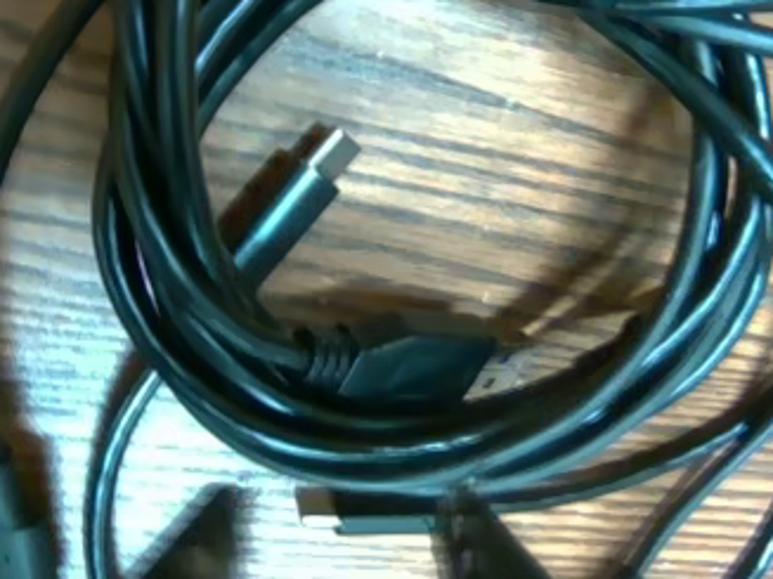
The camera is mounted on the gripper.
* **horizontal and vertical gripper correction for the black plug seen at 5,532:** left by 2.2 in, down by 1.0 in
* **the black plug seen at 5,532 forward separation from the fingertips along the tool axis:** 0.9 in
